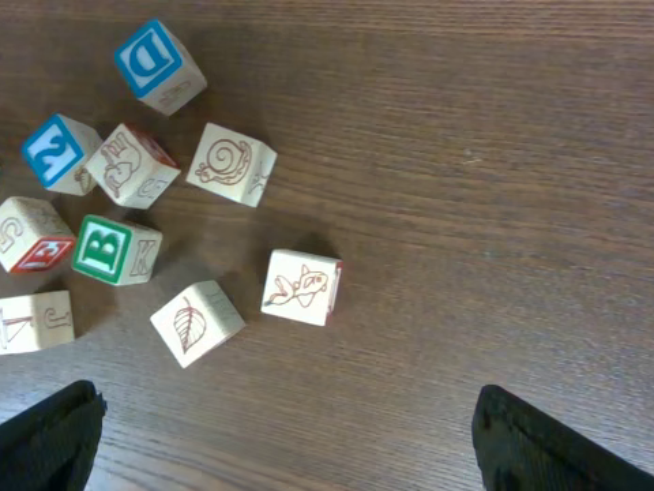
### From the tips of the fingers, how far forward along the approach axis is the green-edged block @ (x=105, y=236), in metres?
0.134 metres.

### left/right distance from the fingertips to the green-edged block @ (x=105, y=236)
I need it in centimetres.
9.2 centimetres left.

